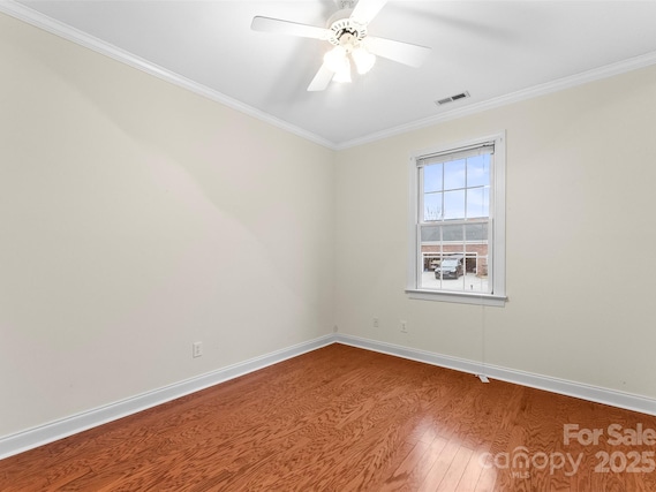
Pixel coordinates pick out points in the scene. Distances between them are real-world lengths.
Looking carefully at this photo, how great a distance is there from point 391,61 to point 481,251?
6.56 ft

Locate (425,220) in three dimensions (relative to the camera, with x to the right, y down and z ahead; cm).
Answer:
(110, -29, 364)

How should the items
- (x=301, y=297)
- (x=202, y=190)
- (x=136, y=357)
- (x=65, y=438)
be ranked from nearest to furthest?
(x=65, y=438) → (x=136, y=357) → (x=202, y=190) → (x=301, y=297)

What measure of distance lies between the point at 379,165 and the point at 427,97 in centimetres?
101

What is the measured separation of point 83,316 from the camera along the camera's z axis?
2092 mm

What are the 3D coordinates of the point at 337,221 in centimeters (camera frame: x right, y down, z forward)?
(11, -33, 431)

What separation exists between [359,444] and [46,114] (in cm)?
290

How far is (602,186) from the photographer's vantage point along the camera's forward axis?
2629 mm

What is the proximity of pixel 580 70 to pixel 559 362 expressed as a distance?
242 cm

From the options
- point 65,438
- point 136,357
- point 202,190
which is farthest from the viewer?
point 202,190

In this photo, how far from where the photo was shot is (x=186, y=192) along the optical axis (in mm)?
2673

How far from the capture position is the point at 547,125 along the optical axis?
286cm

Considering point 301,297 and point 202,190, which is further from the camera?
point 301,297

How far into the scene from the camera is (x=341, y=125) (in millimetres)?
3674

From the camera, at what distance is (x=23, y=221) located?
185 centimetres

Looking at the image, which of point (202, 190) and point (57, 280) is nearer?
point (57, 280)

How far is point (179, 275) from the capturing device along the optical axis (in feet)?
8.60

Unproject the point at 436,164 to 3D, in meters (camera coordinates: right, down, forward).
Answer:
(1.20, -0.91, 3.57)

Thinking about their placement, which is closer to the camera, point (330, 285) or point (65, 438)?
point (65, 438)

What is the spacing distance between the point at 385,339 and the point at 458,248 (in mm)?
1362

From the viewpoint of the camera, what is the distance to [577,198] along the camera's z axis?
2727 mm

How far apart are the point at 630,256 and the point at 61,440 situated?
424 cm

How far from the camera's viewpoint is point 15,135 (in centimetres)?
182
